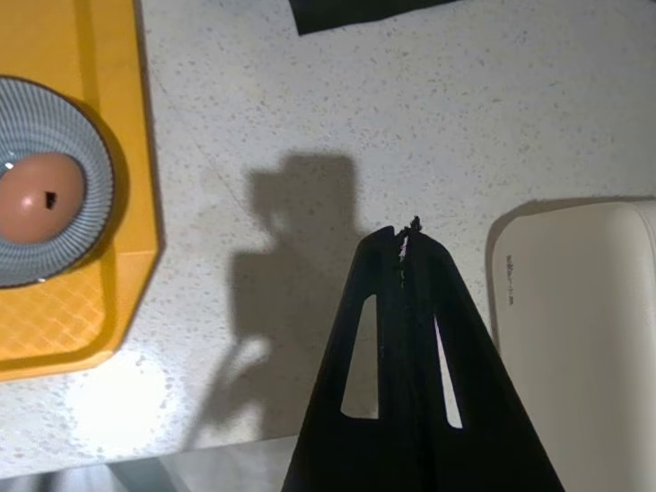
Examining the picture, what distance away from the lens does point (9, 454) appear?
35.5 cm

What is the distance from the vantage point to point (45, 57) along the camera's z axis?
1.269 ft

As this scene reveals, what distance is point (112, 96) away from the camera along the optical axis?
368mm

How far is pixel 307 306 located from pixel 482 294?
5.31 inches

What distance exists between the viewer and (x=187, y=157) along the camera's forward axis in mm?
400

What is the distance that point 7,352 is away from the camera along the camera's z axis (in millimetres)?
361

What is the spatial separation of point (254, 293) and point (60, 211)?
132mm

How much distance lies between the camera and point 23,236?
33.9cm

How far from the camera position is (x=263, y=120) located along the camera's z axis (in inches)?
16.35

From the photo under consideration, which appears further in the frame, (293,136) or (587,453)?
(293,136)

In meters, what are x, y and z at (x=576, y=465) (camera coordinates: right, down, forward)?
(0.146, 0.129, 0.328)

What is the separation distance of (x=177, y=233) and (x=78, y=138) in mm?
86

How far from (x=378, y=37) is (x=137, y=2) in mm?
171

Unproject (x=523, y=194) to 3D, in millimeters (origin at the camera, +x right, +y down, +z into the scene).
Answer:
(155, -40, 457)

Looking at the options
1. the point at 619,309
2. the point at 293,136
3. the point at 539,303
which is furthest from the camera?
the point at 293,136

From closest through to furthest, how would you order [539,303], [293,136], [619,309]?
[619,309]
[539,303]
[293,136]

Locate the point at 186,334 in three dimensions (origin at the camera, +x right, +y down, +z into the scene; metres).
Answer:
(-0.095, 0.060, 0.387)

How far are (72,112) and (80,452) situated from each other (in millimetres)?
209

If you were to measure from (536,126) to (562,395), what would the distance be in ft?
0.74

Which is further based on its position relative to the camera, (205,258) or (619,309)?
(205,258)

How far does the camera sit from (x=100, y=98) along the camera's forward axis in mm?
367

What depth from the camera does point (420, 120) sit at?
443 mm

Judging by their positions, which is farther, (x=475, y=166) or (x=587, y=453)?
(x=475, y=166)
